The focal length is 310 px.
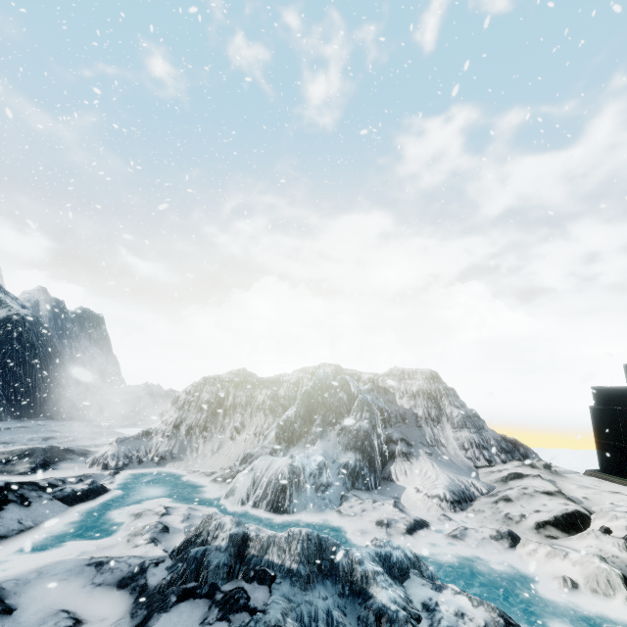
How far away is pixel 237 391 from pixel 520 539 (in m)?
15.7

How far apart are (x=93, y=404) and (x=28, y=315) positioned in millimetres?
11367

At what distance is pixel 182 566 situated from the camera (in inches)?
229

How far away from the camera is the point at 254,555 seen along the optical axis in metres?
5.99

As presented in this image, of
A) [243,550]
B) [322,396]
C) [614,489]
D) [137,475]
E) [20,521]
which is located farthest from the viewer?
[322,396]

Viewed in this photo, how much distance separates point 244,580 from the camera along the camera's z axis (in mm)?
5594

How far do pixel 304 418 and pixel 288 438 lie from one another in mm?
1410

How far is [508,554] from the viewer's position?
8.30m

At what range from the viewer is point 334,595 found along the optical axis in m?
5.55

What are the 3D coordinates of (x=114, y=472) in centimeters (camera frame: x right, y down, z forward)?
(-869, 694, 1366)

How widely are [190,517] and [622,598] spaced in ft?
33.8

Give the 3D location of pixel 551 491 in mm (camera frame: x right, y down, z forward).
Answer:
(7898, 5911, 10422)

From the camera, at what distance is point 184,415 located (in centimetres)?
1856

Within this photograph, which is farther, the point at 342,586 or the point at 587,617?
the point at 587,617

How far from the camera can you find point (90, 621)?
526cm

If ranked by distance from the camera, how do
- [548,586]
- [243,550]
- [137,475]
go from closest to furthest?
[243,550] < [548,586] < [137,475]

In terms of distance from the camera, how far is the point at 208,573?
5613 mm

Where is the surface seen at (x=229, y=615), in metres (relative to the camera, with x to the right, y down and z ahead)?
(-1.30, 4.68, 4.85)

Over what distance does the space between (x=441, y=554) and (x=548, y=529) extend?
10.8 ft

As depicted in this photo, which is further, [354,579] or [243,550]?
[243,550]

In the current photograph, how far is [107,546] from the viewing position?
7672 mm

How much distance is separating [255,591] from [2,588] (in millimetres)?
4763

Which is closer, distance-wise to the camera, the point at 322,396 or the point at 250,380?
the point at 322,396
